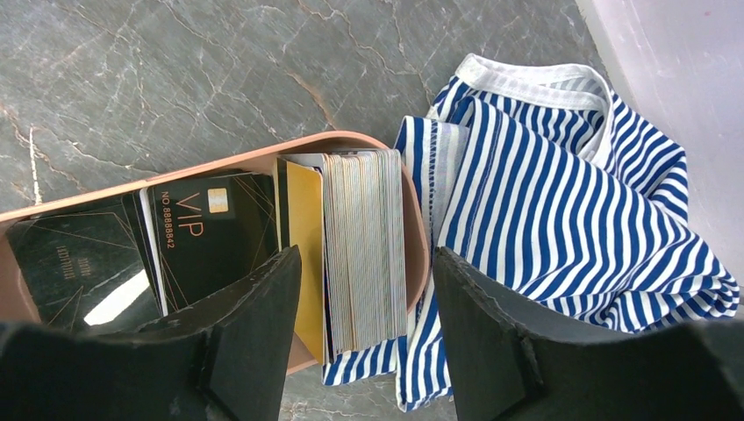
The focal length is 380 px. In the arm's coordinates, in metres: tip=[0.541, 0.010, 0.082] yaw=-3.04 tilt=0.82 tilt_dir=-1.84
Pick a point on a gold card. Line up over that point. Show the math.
Gold card: at (304, 232)
Going straight down, the gripper lands at: (357, 248)
Offset right in the picture ≈ -0.019 m
Offset up in the picture ≈ 0.007 m
Picture right, in the arm's axes = (cos(yaw), sin(yaw)) = (cos(-3.04), sin(-3.04)) = (-0.995, -0.101)
Picture up, in the arm's axes = (-sin(yaw), cos(yaw)) = (0.101, -0.995)
Move = offset right × picture right + offset up × picture up = -0.019 × (-0.995, -0.101) + 0.007 × (0.101, -0.995) = (0.020, -0.005) m
Goal = tip + move = (0.541, 0.010) + (0.020, -0.005) = (0.561, 0.005) m
Length of the move = √(0.020² + (-0.005)²) = 0.021 m
Lined up before the move (within 0.02 m)? 0.021 ≥ 0.02, so no
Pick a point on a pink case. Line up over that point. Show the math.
Pink case: at (351, 139)
Going straight down, the gripper lands at: (357, 248)
Offset right in the picture ≈ 0.003 m
Offset up in the picture ≈ 0.046 m
Picture right, in the arm's axes = (cos(yaw), sin(yaw)) = (cos(-3.04), sin(-3.04)) = (-0.995, -0.101)
Picture up, in the arm's axes = (-sin(yaw), cos(yaw)) = (0.101, -0.995)
Move = offset right × picture right + offset up × picture up = 0.003 × (-0.995, -0.101) + 0.046 × (0.101, -0.995) = (0.002, -0.046) m
Goal = tip + move = (0.541, 0.010) + (0.002, -0.046) = (0.543, -0.036) m
Length of the move = √(0.002² + (-0.046)²) = 0.046 m
Lined up before the move (within 0.02 m)? 0.046 ≥ 0.02, so no
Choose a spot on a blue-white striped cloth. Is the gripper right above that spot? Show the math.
Blue-white striped cloth: at (561, 202)
Going straight down, the gripper lands at: (357, 248)
Offset right in the picture ≈ 0.132 m
Offset up in the picture ≈ 0.013 m
Picture right, in the arm's axes = (cos(yaw), sin(yaw)) = (cos(-3.04), sin(-3.04)) = (-0.995, -0.101)
Picture up, in the arm's axes = (-sin(yaw), cos(yaw)) = (0.101, -0.995)
Move = offset right × picture right + offset up × picture up = 0.132 × (-0.995, -0.101) + 0.013 × (0.101, -0.995) = (-0.130, -0.026) m
Goal = tip + move = (0.541, 0.010) + (-0.130, -0.026) = (0.411, -0.016) m
Length of the move = √((-0.130)² + (-0.026)²) = 0.133 m
Lined up (within 0.02 m)? 0.133 ≥ 0.02, so no
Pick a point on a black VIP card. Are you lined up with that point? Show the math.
Black VIP card: at (206, 232)
Going straight down, the gripper lands at: (357, 248)
Offset right in the picture ≈ -0.059 m
Offset up in the picture ≈ 0.005 m
Picture right, in the arm's axes = (cos(yaw), sin(yaw)) = (cos(-3.04), sin(-3.04)) = (-0.995, -0.101)
Picture up, in the arm's axes = (-sin(yaw), cos(yaw)) = (0.101, -0.995)
Move = offset right × picture right + offset up × picture up = -0.059 × (-0.995, -0.101) + 0.005 × (0.101, -0.995) = (0.059, 0.001) m
Goal = tip + move = (0.541, 0.010) + (0.059, 0.001) = (0.600, 0.011) m
Length of the move = √(0.059² + 0.001²) = 0.059 m
Lined up (within 0.02 m)? 0.059 ≥ 0.02, so no
